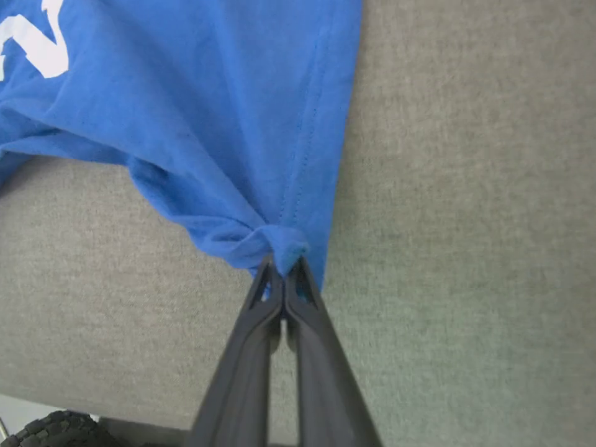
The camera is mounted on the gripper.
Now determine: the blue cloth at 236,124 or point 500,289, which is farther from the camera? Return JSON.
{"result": "blue cloth at 236,124"}
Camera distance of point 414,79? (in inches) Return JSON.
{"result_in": 4.7}
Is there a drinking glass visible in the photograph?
No, there is not.
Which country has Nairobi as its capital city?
Nairobi is the capital city of Kenya.
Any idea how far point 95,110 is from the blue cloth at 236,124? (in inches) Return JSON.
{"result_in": 2.5}
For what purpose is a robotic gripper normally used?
It is normally used to grasp, hold and move objects.
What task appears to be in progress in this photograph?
Gripping and manipulating fabric.
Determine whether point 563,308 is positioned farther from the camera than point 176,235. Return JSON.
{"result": false}
